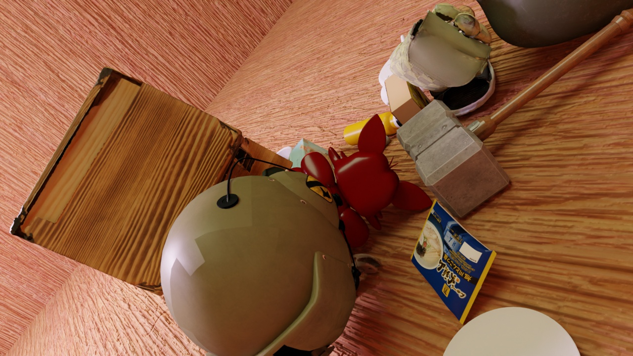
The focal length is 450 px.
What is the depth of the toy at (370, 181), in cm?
68.2
